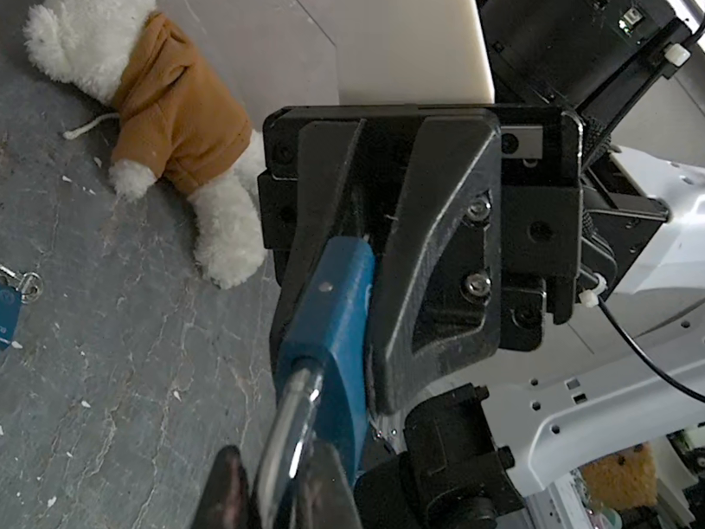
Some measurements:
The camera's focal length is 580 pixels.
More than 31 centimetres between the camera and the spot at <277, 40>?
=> yep
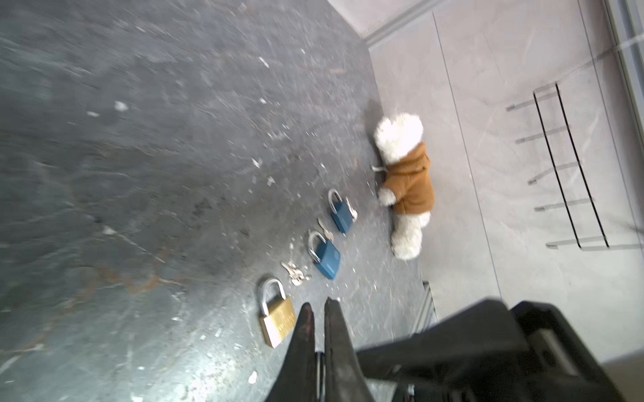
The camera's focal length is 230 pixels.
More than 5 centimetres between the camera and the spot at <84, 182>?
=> yep
